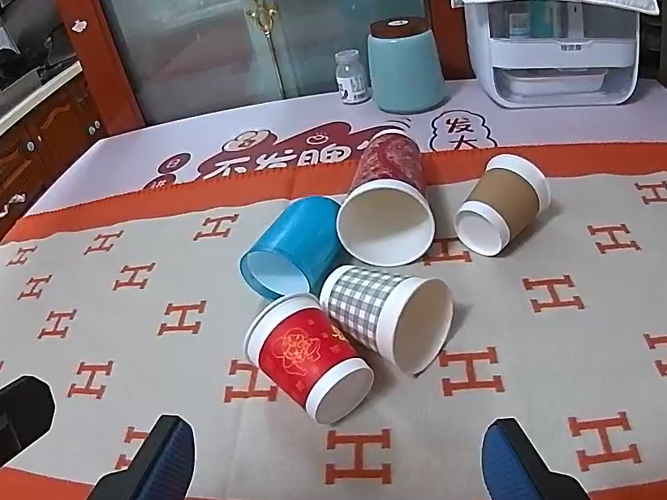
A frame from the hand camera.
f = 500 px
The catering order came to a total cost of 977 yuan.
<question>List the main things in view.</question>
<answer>Cups, patterned cloth, small bottle, lidded canister, white container, gripper fingers</answer>
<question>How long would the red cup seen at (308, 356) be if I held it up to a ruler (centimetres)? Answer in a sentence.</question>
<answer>A ruler laid along the red cup seen at (308, 356) would read about 9.9 centimeters.</answer>
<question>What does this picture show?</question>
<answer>Several cups lie on their sides on a patterned cloth, with a few containers behind them and gripper fingers at the bottom edge.</answer>
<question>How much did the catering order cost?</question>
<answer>The catering order cost 977 yuan.</answer>
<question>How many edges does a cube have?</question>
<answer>A cube has 12 edges.</answer>
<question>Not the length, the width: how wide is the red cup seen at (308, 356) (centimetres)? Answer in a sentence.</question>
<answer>In reality, the red cup seen at (308, 356) is 6.2 centimeters wide.</answer>
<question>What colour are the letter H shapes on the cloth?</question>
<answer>The H shapes are orange.</answer>
